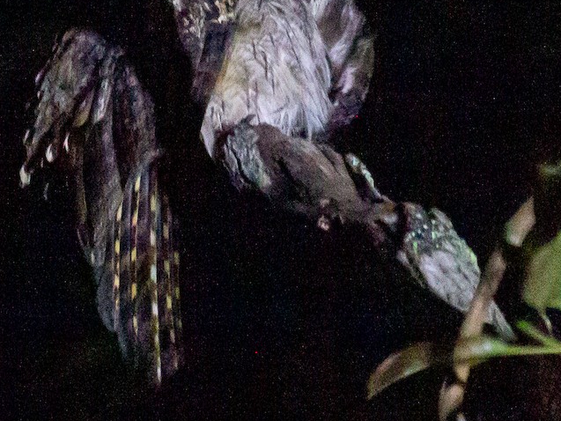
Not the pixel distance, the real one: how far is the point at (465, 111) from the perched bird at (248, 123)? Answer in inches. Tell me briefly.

Somewhere around 7.2 inches.

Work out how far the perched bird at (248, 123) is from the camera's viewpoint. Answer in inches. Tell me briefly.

Maybe 30.1 inches.

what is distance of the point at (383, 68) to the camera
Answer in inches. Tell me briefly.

36.3 inches.

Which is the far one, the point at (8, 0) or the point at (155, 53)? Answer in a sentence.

That would be the point at (8, 0).

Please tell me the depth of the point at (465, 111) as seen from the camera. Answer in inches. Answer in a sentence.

The depth is 33.4 inches.

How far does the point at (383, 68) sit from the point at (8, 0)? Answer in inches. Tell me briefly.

roughly 12.3 inches

